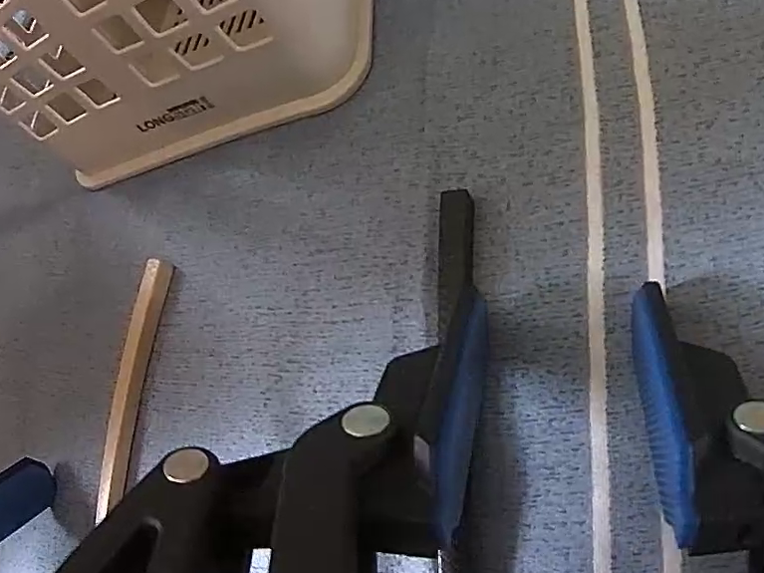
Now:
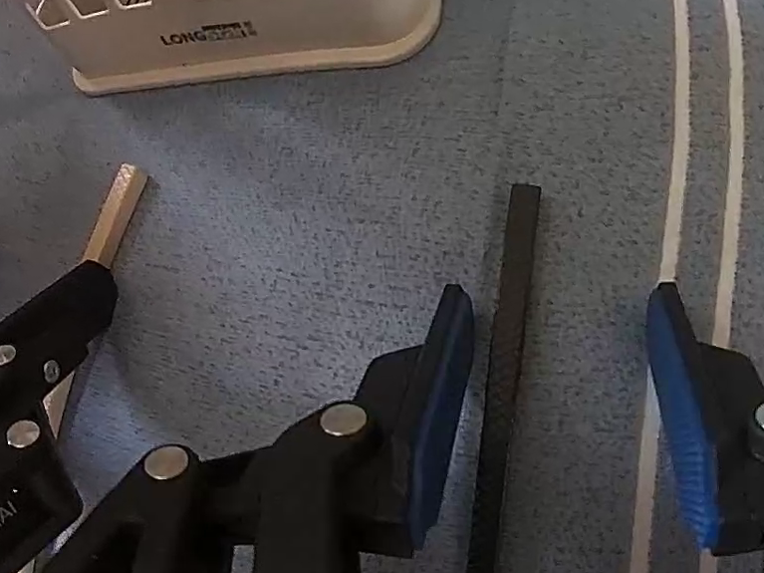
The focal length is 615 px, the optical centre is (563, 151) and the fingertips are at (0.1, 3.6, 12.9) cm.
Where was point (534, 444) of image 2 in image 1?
[488, 428]
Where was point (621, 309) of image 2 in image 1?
[554, 288]
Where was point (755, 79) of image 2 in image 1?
[657, 45]
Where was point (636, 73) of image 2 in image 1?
[542, 65]
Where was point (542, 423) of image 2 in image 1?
[493, 407]
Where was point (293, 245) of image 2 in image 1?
[267, 283]
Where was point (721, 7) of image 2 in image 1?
out of view
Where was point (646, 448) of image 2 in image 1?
[596, 420]
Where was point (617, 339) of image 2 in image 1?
[553, 317]
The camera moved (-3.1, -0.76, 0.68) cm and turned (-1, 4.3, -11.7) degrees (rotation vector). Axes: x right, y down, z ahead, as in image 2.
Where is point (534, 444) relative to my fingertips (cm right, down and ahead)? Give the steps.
In image 1: (488, 428)
Lens distortion: large, but it has little effect on this depth
Without the rotation = (488, 428) rotated by (1, -4.3, 11.7) degrees = (387, 394)
Parallax in x = 387 - 534 = -147 px
Pixels from centre = 387 - 563 = -176 px
Depth = (focal length · move right - pixels from centre · move ahead) / parallax = (615 · (-3.1) - (-176) · 0.68) / (-147) = (-1906.5 - (-119.68)) / (-147) = -1786.82 / (-147) = 12.2 cm
Right of the camera ≈ -0.6 cm
Down from the camera ≈ 6.3 cm
Offset = (right, down, depth) - fingertips = (-0.6, 6.3, 12.2) - (0.1, 3.6, 12.9) = (-0.7, 2.7, -0.7) cm
Between the fingers? no
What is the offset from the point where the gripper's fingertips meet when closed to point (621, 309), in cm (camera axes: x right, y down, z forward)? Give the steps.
In image 1: (554, 288)
Lens distortion: small
Without the rotation = (554, 288) rotated by (1, -4.3, 11.7) degrees = (482, 268)
Parallax in x = 482 - 621 = -139 px
Pixels from centre = 482 - 563 = -81 px
Depth = (focal length · move right - pixels from centre · move ahead) / parallax = (615 · (-3.1) - (-81) · 0.68) / (-139) = (-1906.5 - (-55.08)) / (-139) = -1851.42 / (-139) = 13.3 cm
Right of the camera = (x - centre x) · depth / focal length = (621 - 563) · 13.3 / 615 = 1.3 cm
Down from the camera = (y - centre y) · depth / focal length = (309 - 151) · 13.3 / 615 = 3.4 cm
Offset = (right, down, depth) - fingertips = (1.3, 3.4, 13.3) - (0.1, 3.6, 12.9) = (1.2, -0.2, 0.4) cm
Between the fingers? yes
